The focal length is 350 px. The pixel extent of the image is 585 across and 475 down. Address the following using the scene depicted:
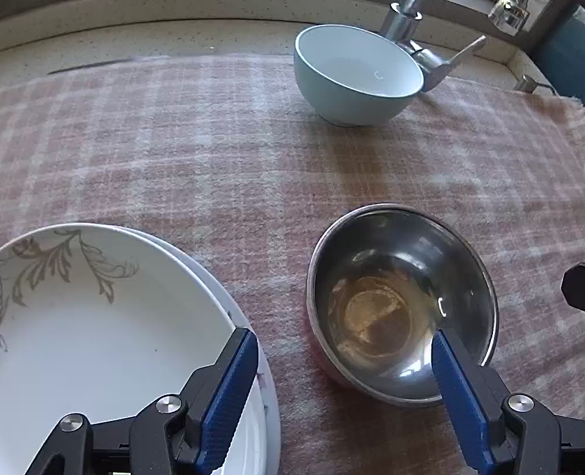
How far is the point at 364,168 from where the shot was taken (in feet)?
0.906

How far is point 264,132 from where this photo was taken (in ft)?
0.895

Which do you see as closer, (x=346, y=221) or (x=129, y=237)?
(x=129, y=237)

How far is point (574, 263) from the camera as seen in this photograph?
28.2 centimetres

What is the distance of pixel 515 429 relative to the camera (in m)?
0.061

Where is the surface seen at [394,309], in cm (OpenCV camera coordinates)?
(6.3, 4.5, 21.0)

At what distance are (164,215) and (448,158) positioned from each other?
0.256 meters

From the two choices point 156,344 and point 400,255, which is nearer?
point 156,344

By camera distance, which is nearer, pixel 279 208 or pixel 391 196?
pixel 279 208

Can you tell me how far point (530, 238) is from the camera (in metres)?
0.283

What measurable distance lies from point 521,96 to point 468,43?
5.89 inches

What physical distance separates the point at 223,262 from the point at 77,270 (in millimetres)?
91

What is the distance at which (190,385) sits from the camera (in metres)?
0.088

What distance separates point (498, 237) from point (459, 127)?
0.134 metres

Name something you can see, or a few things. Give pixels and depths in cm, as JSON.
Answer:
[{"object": "light blue bowl", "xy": [358, 72], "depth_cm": 29.2}, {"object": "steel bowl", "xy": [403, 308], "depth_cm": 21.0}, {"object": "plaid cloth", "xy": [179, 159], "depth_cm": 24.7}]

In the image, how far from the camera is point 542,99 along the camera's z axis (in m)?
0.414

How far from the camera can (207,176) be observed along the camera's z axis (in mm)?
244

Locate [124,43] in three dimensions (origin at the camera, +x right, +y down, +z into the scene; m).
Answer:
(-0.219, -0.238, 0.359)
